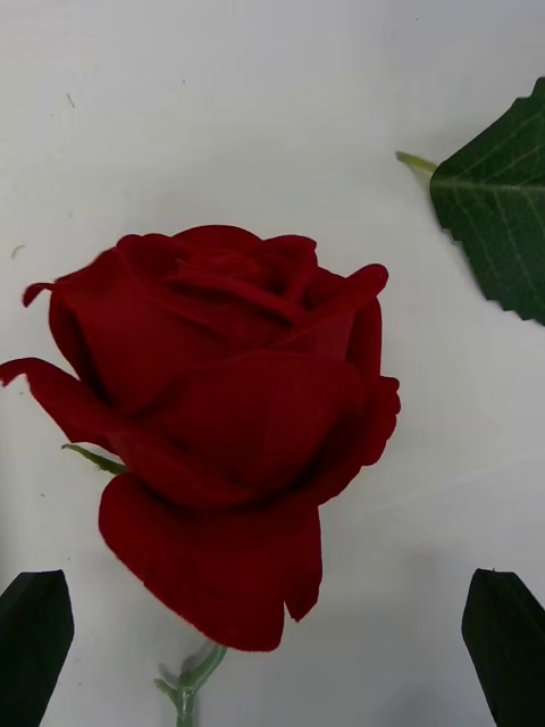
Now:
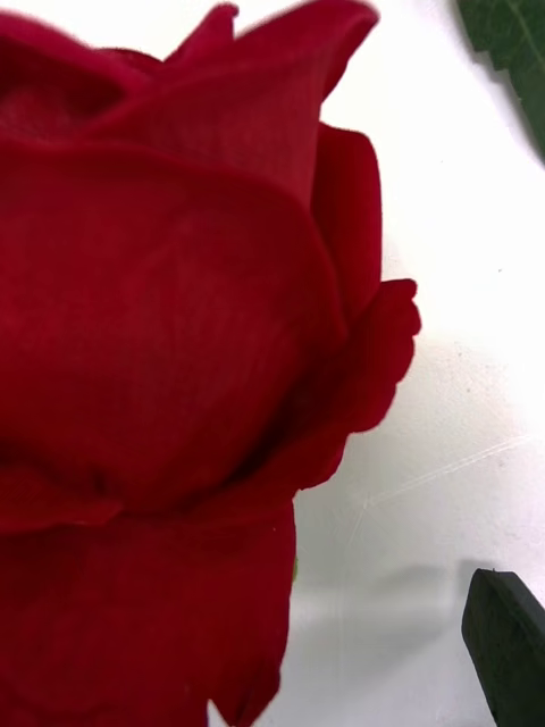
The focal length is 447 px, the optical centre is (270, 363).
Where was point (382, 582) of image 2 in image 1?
[362, 578]
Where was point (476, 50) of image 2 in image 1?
[442, 227]
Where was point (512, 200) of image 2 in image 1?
[463, 320]
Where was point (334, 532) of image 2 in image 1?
[331, 539]
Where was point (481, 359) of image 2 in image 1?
[439, 423]
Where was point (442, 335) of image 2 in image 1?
[413, 405]
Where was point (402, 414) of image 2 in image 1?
[383, 457]
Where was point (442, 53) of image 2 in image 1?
[421, 226]
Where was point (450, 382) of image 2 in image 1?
[417, 437]
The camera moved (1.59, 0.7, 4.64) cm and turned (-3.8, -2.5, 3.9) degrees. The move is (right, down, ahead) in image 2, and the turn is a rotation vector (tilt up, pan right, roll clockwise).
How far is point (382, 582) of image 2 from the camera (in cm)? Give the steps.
In image 1: (362, 578)
Lens distortion: small
With the camera's turn undone = (362, 578) rotated by (3.8, 2.5, -3.9) degrees = (393, 537)
Disparity in y = 537 - 582 = -45 px
Pixels from centre = 537 - 363 = 174 px
Depth = (focal length * move down - pixels from centre * move ahead) / disparity = (447 * 0.7 - 174 * 4.64) / (-45) = (312.9 - 807.36) / (-45) = -494.46 / (-45) = 11.0 cm
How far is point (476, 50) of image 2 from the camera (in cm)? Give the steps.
In image 1: (442, 227)
Lens distortion: too large to triangulate
Depth by eye ≈ 9.0 cm
